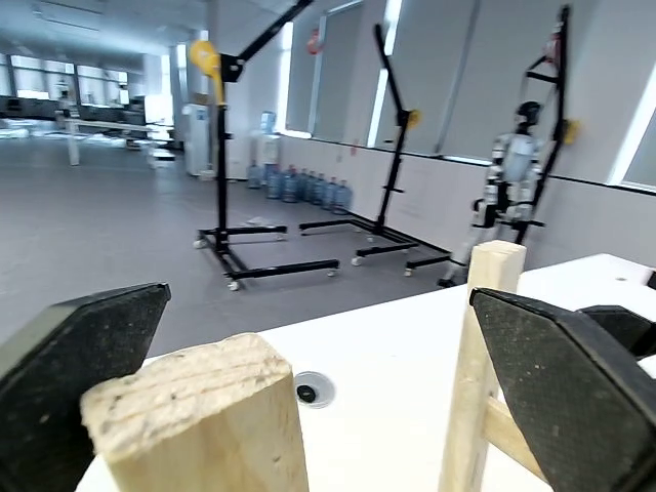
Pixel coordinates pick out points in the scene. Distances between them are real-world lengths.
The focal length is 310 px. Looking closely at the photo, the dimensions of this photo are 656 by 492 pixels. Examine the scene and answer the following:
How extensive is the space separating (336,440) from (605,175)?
8.219ft

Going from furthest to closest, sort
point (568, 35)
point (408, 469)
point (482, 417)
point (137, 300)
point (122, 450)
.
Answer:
point (568, 35) → point (408, 469) → point (482, 417) → point (137, 300) → point (122, 450)

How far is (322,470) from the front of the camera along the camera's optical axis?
286 millimetres

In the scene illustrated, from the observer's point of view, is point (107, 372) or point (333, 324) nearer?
point (107, 372)

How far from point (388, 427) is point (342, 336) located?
0.161m

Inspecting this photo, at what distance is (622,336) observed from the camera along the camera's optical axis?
0.182m

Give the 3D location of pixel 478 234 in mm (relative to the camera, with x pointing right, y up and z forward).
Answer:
(948, 216, 1961)

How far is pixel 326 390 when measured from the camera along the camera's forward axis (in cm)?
37.7

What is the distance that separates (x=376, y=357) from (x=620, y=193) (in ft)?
7.609

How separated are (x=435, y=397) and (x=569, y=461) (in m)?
0.367

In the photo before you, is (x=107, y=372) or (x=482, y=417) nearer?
(x=107, y=372)

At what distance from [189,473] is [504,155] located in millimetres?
2076

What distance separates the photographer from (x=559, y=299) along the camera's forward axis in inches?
27.74

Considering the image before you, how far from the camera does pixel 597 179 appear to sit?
1.989m

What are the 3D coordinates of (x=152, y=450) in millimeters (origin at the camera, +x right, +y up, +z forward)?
(-34, -35, 61)

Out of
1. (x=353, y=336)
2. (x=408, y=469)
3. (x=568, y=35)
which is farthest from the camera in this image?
(x=568, y=35)

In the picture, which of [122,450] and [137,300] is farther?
[137,300]

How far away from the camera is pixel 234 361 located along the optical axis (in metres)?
0.065

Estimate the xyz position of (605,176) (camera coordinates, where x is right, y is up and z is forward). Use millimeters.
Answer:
(1747, 578, 1954)

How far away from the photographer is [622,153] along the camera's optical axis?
1.873 m

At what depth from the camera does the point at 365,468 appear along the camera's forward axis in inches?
11.55

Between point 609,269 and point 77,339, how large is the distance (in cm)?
126.1

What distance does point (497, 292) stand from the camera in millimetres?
87
